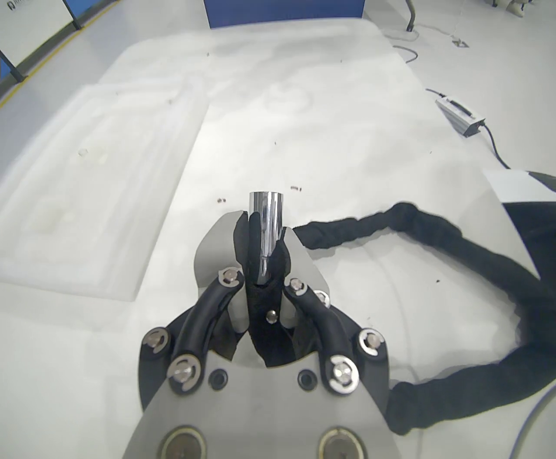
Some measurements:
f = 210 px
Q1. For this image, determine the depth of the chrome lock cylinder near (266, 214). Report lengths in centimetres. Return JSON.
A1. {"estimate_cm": 11.4}

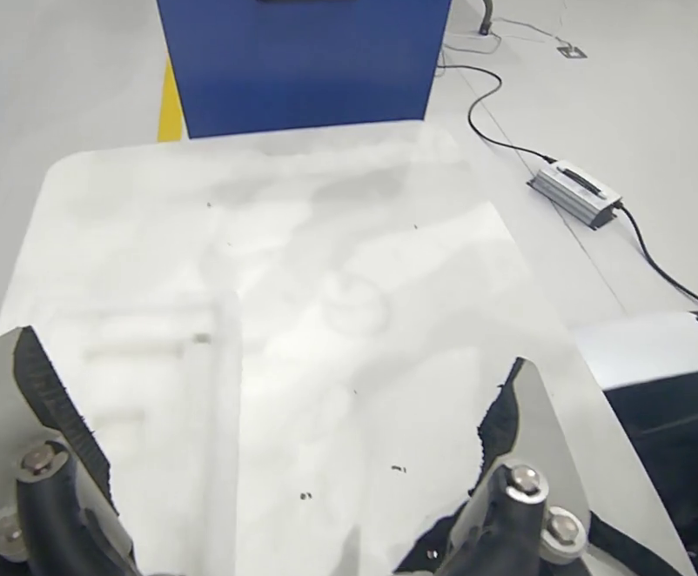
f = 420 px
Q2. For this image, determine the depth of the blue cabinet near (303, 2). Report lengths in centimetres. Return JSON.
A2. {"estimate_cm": 58.9}

